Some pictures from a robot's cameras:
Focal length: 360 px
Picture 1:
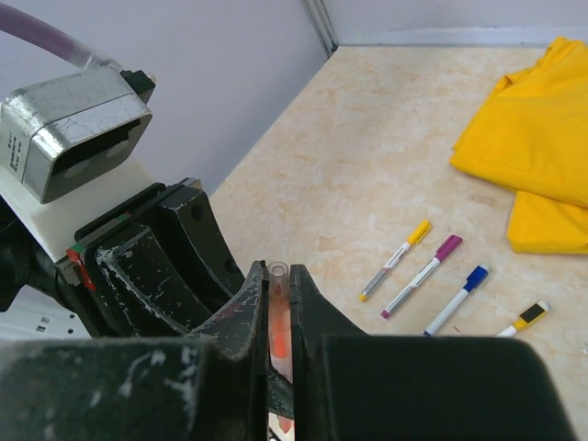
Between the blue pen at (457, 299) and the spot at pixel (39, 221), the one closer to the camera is the spot at pixel (39, 221).
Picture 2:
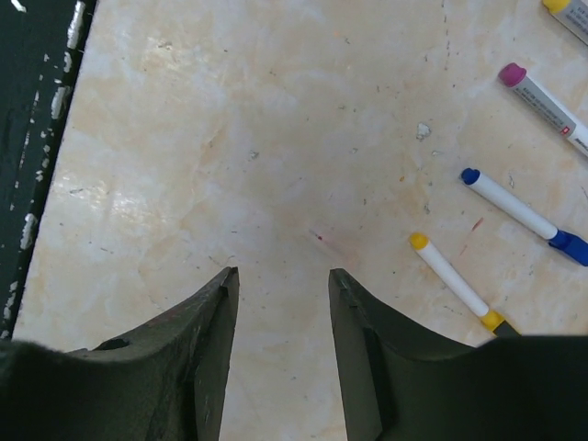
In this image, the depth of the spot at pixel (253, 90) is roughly 17.2 cm.
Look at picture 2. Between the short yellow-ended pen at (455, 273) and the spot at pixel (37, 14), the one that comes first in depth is the spot at pixel (37, 14).
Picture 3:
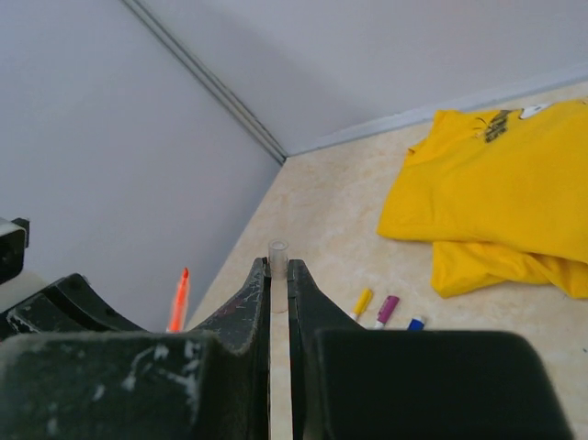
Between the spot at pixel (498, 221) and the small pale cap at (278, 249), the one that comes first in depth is the small pale cap at (278, 249).
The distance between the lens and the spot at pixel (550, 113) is 42.3 cm.
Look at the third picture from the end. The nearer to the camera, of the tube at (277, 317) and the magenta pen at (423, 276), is the tube.
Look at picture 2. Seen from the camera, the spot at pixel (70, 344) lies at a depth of 19.4 cm.
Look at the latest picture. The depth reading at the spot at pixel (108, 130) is 77.5 cm.
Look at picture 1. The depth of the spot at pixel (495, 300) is 40.2 cm.
